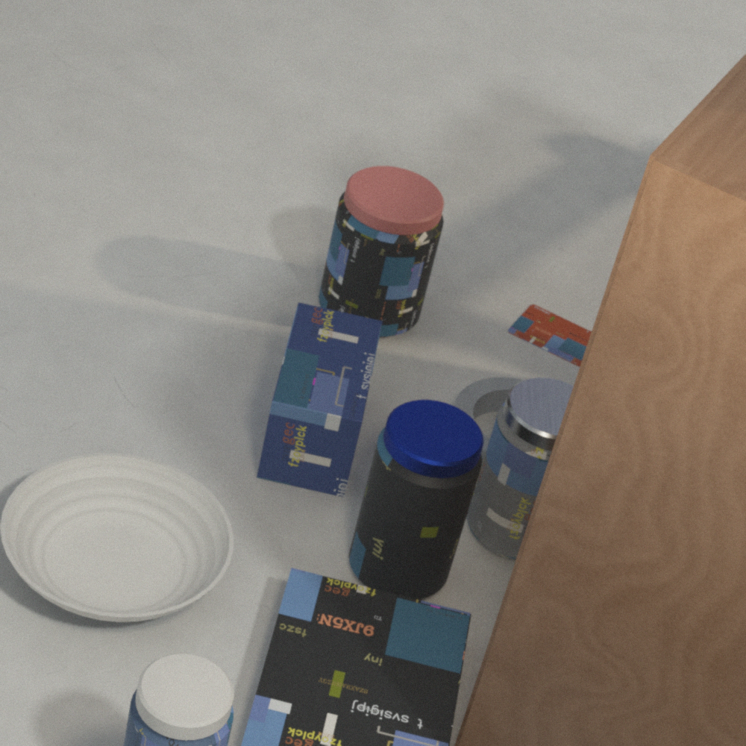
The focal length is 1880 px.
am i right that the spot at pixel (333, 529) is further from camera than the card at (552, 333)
nope
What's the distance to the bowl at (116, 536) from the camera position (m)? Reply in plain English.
Measured from the camera, the bowl at (116, 536) is 1.35 meters away.
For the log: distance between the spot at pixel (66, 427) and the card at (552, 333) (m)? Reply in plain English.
The estimated distance from the card at (552, 333) to the spot at pixel (66, 427) is 0.45 meters.
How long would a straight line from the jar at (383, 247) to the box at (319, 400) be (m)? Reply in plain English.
As the crow flies, the jar at (383, 247) to the box at (319, 400) is 0.19 meters.
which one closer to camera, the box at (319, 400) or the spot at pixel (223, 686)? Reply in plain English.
Comparing the box at (319, 400) with the spot at pixel (223, 686), the nearer to the camera is the spot at pixel (223, 686).
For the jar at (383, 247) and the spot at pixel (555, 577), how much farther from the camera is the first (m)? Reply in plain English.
The jar at (383, 247) is more remote from the camera than the spot at pixel (555, 577) by 0.44 meters.
